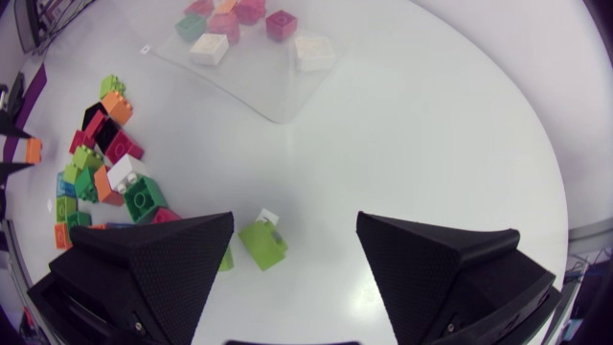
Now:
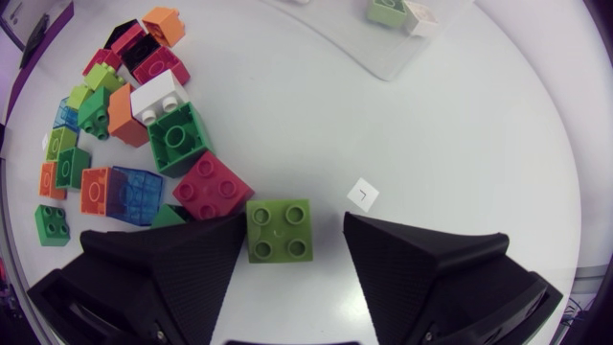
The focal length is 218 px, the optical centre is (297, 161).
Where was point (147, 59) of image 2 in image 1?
[111, 143]
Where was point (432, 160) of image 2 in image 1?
[327, 182]
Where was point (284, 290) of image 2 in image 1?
[225, 291]
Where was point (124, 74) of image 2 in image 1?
[98, 151]
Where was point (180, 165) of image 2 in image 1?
[146, 217]
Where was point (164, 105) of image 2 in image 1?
[129, 180]
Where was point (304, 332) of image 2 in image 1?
[245, 320]
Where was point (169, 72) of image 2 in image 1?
[127, 156]
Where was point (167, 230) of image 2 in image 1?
on the gripper
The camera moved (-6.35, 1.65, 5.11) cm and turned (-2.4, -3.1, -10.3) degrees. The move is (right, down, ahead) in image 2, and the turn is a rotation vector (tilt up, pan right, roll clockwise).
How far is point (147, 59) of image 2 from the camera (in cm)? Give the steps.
Same point in image 1: (111, 143)
Lens distortion: too large to triangulate
Depth ≈ 11.9 cm
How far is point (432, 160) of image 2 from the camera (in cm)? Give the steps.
Same point in image 1: (327, 182)
Lens distortion: too large to triangulate
Depth ≈ 13.5 cm
